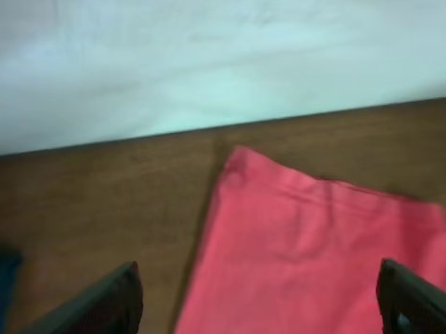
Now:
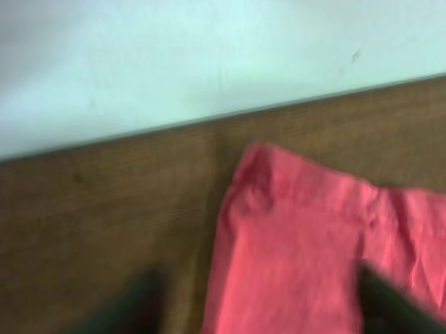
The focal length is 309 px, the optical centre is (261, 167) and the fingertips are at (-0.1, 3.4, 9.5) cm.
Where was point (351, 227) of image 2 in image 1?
[294, 202]
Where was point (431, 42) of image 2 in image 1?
[361, 87]
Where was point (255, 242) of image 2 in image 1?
[234, 206]
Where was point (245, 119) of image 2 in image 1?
[237, 128]
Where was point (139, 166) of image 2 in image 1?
[169, 153]
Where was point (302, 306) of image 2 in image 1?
[258, 246]
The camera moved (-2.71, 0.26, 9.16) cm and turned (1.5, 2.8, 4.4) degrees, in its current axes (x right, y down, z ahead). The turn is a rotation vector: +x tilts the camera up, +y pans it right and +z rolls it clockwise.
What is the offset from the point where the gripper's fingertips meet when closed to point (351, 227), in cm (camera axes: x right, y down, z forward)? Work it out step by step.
Same point in image 1: (294, 202)
Lens distortion: small
With the camera's turn undone = (294, 202) rotated by (-1.5, -2.8, -4.4) degrees = (282, 208)
Disparity in x = 282 − 351 = -69 px
Pixels from centre = 282 − 261 = 21 px
Depth = (focal length × move right − pixels from centre × move ahead) ÷ disparity = (309 × (-2.71) − 21 × 9.16) ÷ (-69) = (-837.39 − 192.36) ÷ (-69) = -1029.75 ÷ (-69) = 14.9 cm
Right of the camera = (x − centre x) × depth ÷ focal length = (351 − 261) × 14.9 ÷ 309 = 4.3 cm
Down from the camera = (y − centre y) × depth ÷ focal length = (227 − 167) × 14.9 ÷ 309 = 2.9 cm
Offset = (right, down, depth) − fingertips = (4.3, 2.9, 14.9) − (-0.1, 3.4, 9.5) = (4.4, -0.5, 5.4) cm
Between the fingers? no
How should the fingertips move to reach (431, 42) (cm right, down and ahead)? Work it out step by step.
Same point in image 1: (361, 87)
Lens distortion: small
With the camera's turn undone = (361, 87) rotated by (-1.5, -2.8, -4.4) degrees = (338, 90)
Disparity in x = 338 − 431 = -93 px
Pixels from centre = 338 − 261 = 77 px
Depth = (focal length × move right − pixels from centre × move ahead) ÷ disparity = (309 × (-2.71) − 77 × 9.16) ÷ (-93) = (-837.39 − 705.32) ÷ (-93) = -1542.71 ÷ (-93) = 16.6 cm
Right of the camera = (x − centre x) × depth ÷ focal length = (431 − 261) × 16.6 ÷ 309 = 9.1 cm
Down from the camera = (y − centre y) × depth ÷ focal length = (42 − 167) × 16.6 ÷ 309 = -6.7 cm
Offset = (right, down, depth) − fingertips = (9.1, -6.7, 16.6) − (-0.1, 3.4, 9.5) = (9.2, -10.1, 7.1) cm
Between the fingers? no
